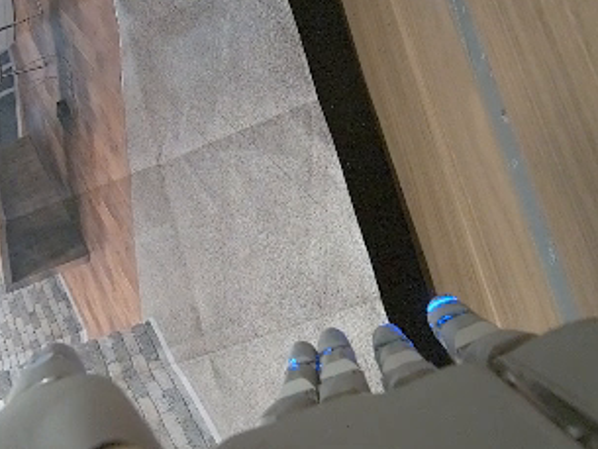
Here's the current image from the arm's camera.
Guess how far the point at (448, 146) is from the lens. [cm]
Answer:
approx. 36.3 cm
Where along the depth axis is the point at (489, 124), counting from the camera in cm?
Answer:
approx. 29.4 cm
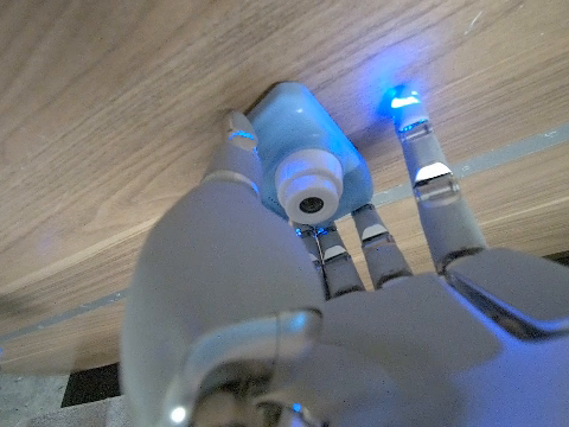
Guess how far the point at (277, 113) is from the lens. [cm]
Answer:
approx. 13.0 cm
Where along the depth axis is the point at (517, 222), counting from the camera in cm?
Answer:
approx. 27.5 cm
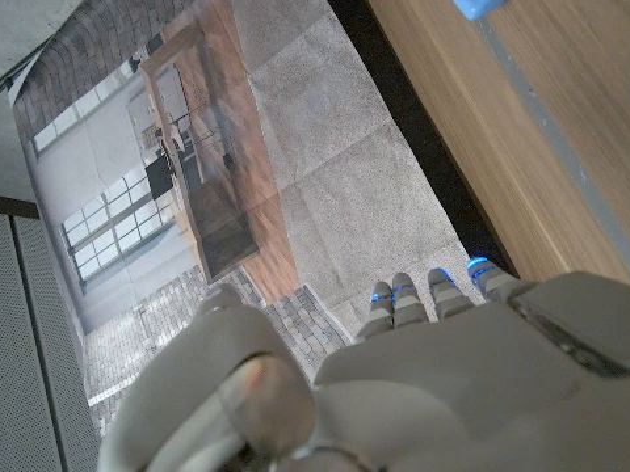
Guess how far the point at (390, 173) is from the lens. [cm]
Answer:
approx. 48.5 cm
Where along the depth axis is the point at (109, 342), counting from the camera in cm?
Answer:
approx. 62.3 cm
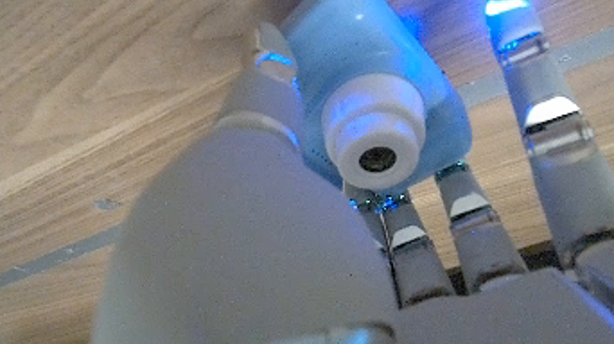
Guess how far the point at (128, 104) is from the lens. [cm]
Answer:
approx. 21.6 cm
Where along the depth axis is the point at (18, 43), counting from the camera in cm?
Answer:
approx. 18.6 cm
